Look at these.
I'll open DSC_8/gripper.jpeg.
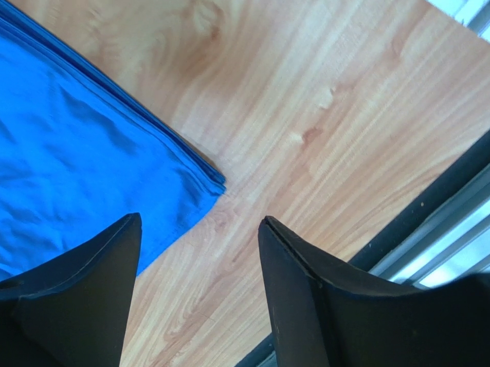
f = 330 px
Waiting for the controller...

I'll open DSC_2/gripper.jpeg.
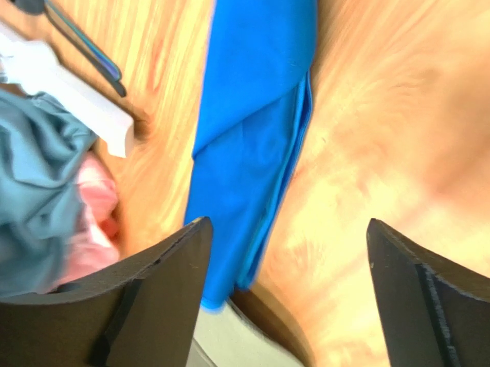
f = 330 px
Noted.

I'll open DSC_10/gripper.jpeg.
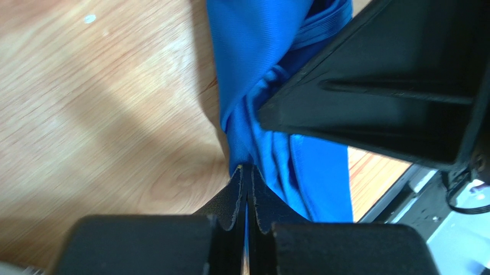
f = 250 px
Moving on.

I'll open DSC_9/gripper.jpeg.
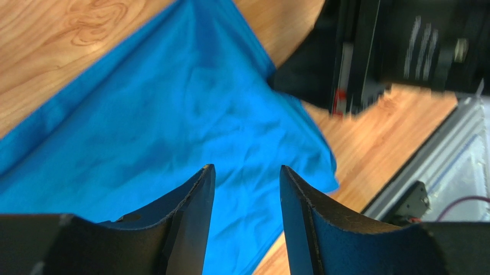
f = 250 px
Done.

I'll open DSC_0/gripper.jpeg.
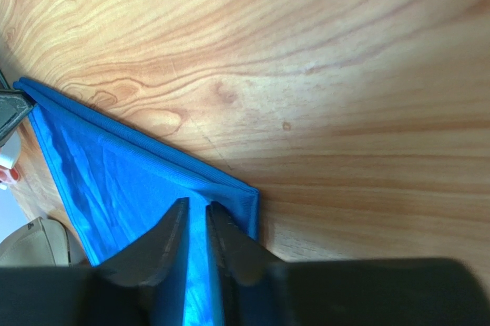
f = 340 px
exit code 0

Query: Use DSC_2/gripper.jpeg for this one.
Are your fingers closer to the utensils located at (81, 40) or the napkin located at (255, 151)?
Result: napkin
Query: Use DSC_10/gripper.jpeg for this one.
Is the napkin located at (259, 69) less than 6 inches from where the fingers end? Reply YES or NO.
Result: YES
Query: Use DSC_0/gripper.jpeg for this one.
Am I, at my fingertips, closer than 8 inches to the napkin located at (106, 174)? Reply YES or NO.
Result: YES
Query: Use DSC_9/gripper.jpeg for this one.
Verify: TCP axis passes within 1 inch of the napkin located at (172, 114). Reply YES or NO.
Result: NO
